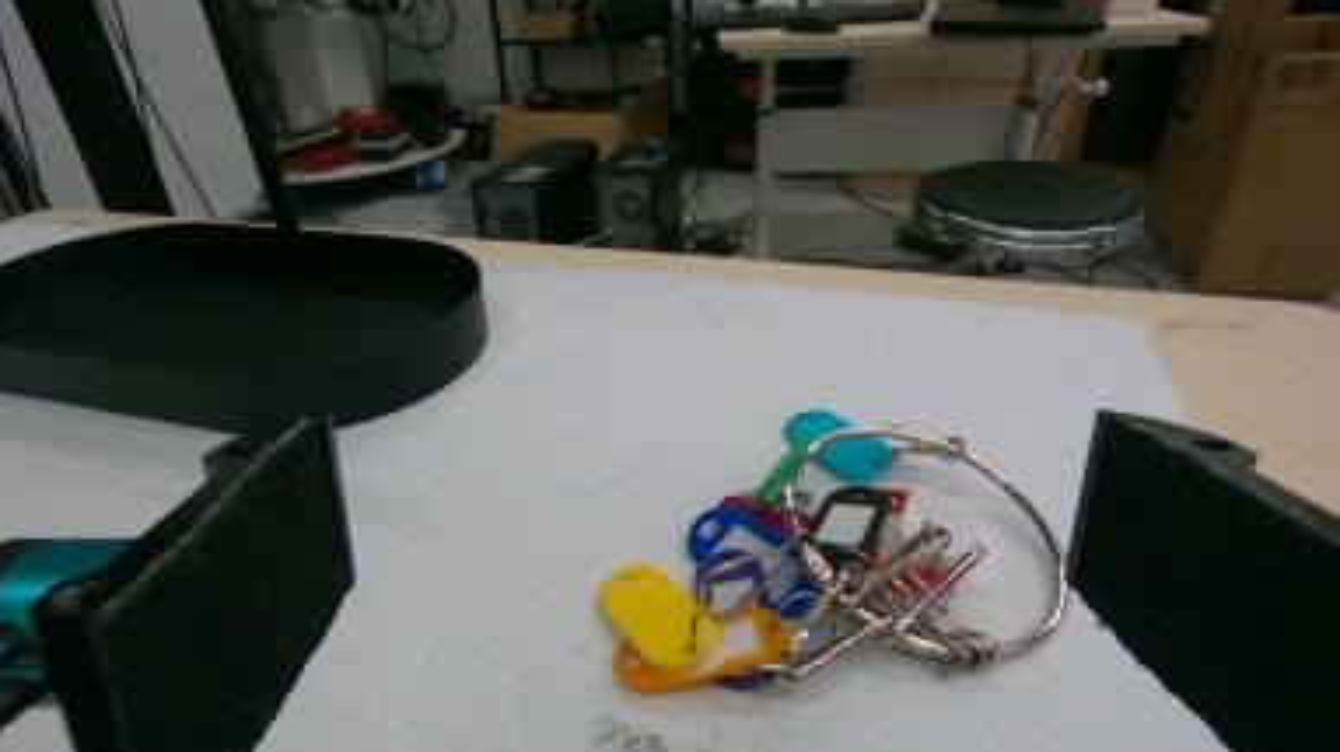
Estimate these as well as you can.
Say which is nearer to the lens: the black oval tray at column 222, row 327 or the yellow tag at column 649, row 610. The yellow tag
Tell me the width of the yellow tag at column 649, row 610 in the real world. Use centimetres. 2 centimetres
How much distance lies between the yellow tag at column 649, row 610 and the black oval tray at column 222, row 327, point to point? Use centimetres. 31 centimetres
